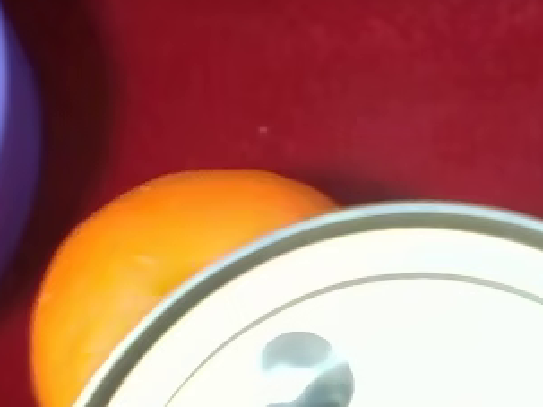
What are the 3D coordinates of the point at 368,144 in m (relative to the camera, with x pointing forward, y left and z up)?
(0.269, -0.024, 0.015)

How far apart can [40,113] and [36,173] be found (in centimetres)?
1.5

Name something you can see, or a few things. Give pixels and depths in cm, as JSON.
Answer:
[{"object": "orange", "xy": [137, 285], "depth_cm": 20.9}]

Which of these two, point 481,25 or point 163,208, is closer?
point 163,208

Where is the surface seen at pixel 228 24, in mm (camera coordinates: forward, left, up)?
(281, 11, 45)

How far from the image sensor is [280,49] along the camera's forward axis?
0.912ft

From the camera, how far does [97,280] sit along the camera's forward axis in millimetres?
213

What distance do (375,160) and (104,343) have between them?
0.297 feet

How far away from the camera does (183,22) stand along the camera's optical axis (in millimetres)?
282

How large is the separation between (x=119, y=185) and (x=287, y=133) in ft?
0.14

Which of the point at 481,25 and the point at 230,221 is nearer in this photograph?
the point at 230,221

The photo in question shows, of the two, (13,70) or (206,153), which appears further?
(206,153)

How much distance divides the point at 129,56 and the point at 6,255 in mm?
59

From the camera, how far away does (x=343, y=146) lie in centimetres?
26.9

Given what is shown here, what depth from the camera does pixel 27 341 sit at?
263 mm

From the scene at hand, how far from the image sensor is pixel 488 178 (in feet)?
0.86

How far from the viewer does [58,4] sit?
28.7 centimetres

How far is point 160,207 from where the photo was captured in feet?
0.72
